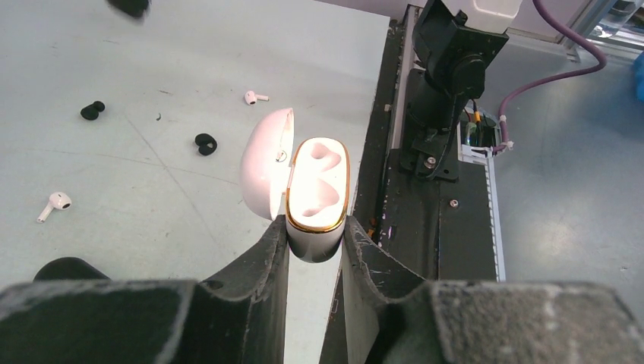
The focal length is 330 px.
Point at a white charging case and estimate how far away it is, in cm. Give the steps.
Position in the image: (311, 180)
Edges: (245, 149), (345, 217)
Size in pixels = sqrt((345 - 245)**2 + (217 - 149)**2) = 121 px
Physical size ~ 4.2 cm
Depth = focal length * physical size / size in pixels = 330 * 4.2 / 121 = 11.5 cm
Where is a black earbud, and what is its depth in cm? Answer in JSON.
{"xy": [204, 140], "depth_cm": 36.8}
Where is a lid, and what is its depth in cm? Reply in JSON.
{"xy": [264, 171], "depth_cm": 10.7}
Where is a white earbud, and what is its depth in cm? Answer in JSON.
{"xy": [59, 199], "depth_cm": 31.1}
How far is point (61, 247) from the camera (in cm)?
29.3
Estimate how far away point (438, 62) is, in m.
0.321
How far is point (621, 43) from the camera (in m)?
0.623
